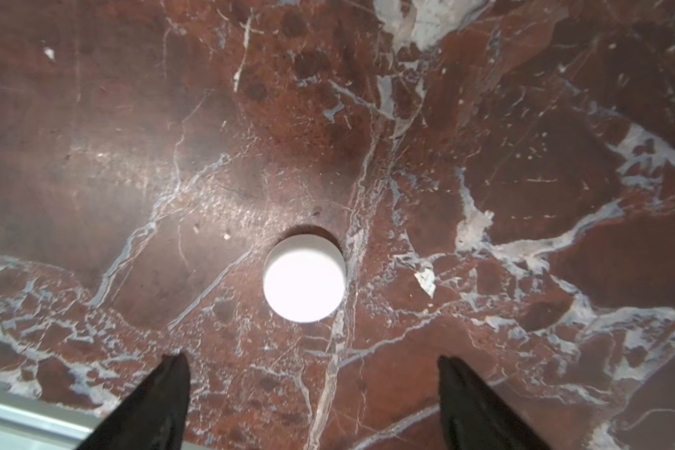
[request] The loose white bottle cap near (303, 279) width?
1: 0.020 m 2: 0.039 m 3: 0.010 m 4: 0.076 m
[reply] 2
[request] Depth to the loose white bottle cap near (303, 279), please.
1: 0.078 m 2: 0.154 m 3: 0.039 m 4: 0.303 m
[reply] 2
